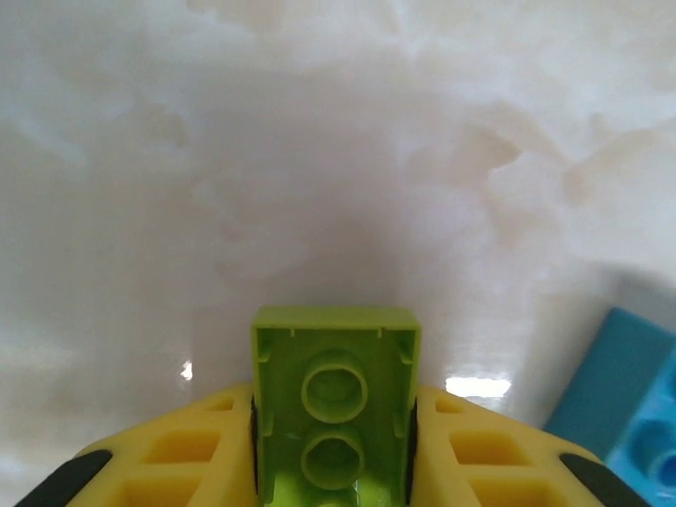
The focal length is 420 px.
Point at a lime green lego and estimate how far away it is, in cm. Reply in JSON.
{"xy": [336, 369], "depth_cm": 7.7}
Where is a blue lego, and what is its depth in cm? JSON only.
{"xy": [616, 409], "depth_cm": 8.6}
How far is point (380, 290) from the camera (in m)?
0.093
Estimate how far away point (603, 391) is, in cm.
9.0
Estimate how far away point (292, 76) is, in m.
0.083
